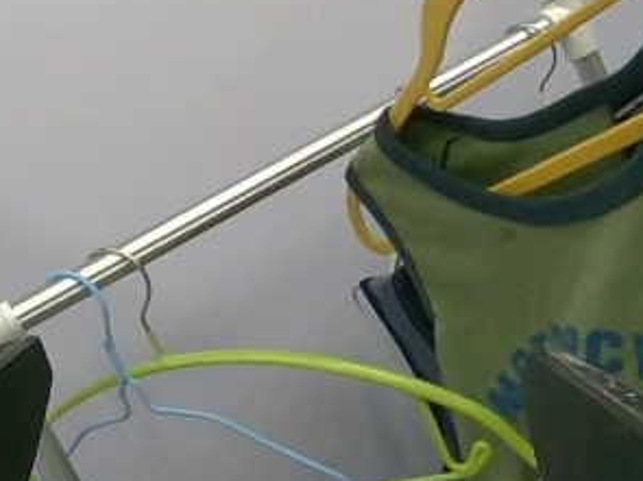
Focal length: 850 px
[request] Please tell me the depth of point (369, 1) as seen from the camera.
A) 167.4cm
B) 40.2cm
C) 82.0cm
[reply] C
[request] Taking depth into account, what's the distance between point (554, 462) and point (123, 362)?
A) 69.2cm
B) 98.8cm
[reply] A
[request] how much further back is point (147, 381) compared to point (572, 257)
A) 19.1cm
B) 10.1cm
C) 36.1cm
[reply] C
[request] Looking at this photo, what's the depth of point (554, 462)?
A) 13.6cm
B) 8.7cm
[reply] A
